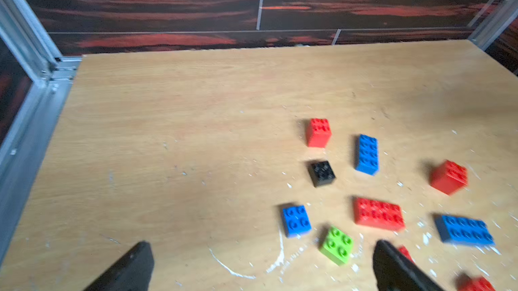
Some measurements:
Input: Can you tell me the distance from the gripper's fingers to the lime green brick at (336,249)? Give it in millimetres. Reply in plain English.
Output: I estimate 244 mm.
Input: What forward distance along the tool axis separates the fingertips from the blue square at (295,216)? Give it in millimetres. Reply in plain English.
Output: Roughly 160 mm ahead of the tips.
Input: Find the depth of the black square at (322,174). Give it in millimetres. Reply in plain English.
Output: Close to 351 mm.
